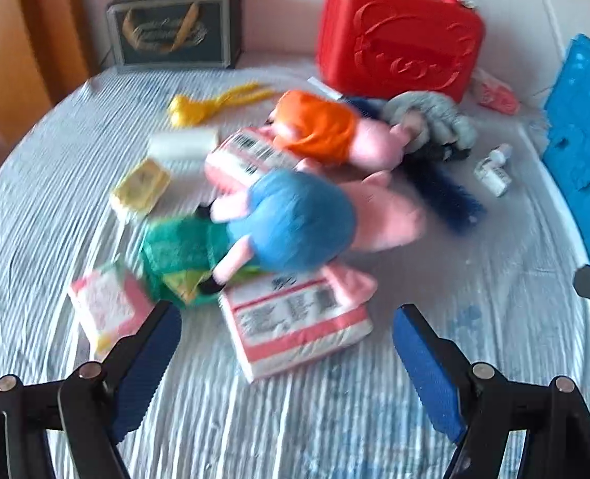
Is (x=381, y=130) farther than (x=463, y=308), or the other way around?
(x=381, y=130)

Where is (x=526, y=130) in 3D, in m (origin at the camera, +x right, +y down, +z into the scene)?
(0.589, -0.262, 0.613)

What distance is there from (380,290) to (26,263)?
0.430 meters

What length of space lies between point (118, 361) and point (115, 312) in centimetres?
22.0

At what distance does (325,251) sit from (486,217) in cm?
31.0

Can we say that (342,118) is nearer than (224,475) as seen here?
No

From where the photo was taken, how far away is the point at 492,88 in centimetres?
60.1

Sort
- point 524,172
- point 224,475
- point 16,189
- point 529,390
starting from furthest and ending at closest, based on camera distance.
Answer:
1. point 524,172
2. point 16,189
3. point 224,475
4. point 529,390

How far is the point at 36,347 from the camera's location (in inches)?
9.59

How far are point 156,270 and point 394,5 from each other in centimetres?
53.6

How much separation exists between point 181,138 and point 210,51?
281mm

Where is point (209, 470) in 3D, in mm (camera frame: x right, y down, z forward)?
(-70, 201, 215)

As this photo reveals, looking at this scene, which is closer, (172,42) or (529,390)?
(529,390)

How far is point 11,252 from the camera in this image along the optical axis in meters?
0.296

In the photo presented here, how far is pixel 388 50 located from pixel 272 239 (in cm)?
44.1

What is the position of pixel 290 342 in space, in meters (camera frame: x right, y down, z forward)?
(-0.004, 0.087, 0.261)

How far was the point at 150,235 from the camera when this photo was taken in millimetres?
301

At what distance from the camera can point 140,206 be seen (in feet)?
1.153

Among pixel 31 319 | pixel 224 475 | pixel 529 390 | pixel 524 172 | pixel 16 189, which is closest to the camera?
pixel 529 390

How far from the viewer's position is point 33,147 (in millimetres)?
404

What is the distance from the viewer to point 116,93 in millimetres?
510

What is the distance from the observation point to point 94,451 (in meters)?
0.047

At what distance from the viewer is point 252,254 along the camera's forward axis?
0.876ft
